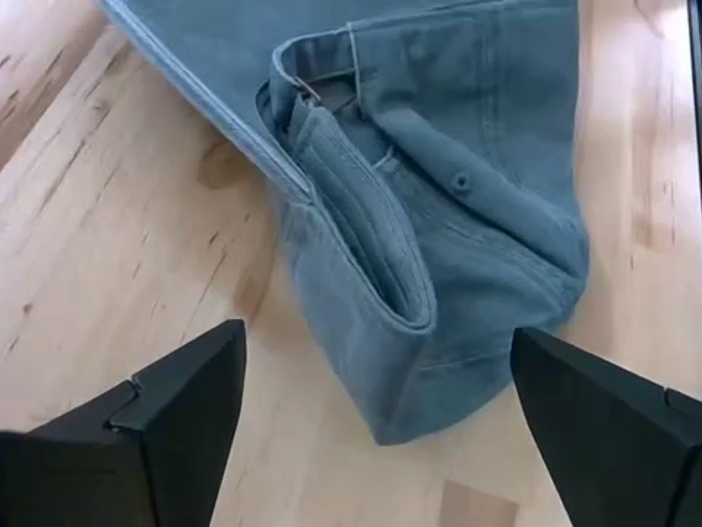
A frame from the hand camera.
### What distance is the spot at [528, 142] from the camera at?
The camera is 22.4 centimeters from the spot at [528, 142].

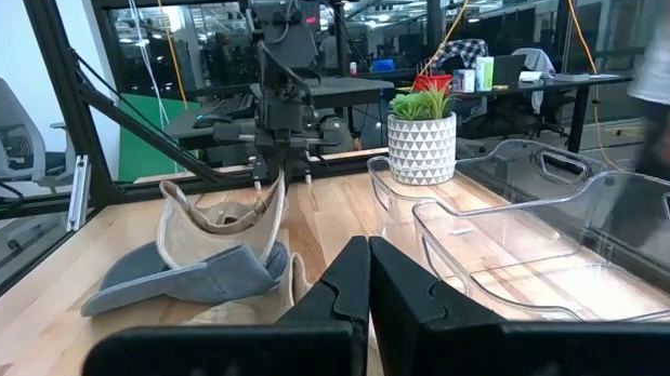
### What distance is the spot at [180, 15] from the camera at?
The camera is 343.7 centimeters from the spot at [180, 15].

